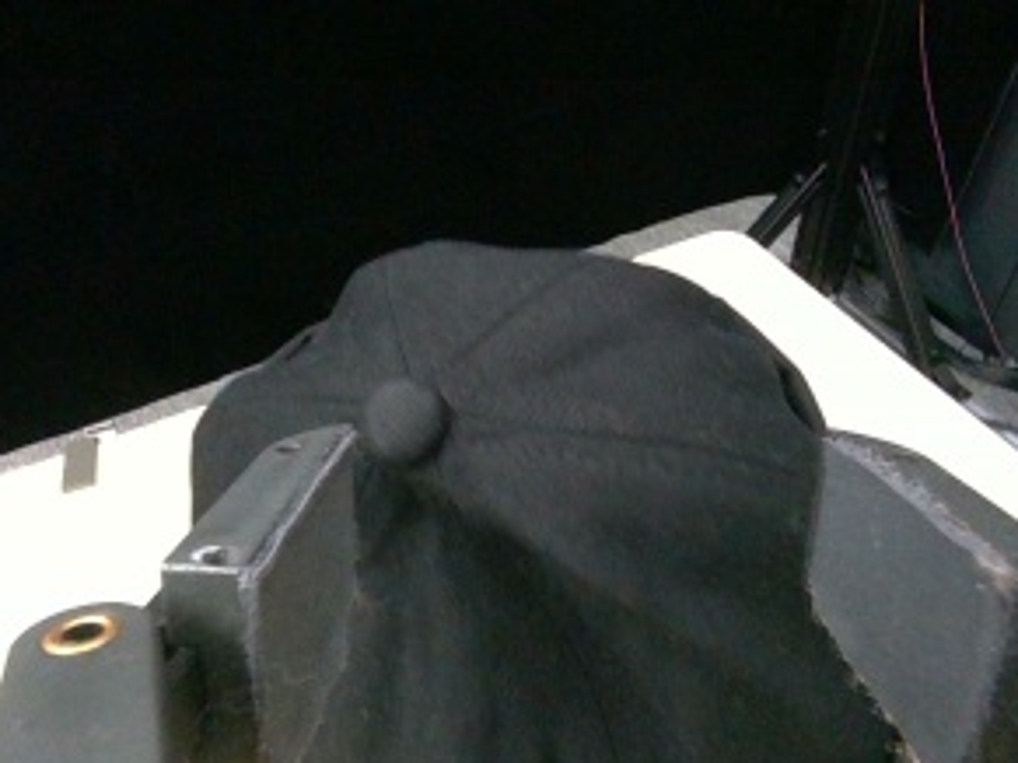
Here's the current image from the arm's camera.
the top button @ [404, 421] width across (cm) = 1.5
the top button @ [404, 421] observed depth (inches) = 5.5
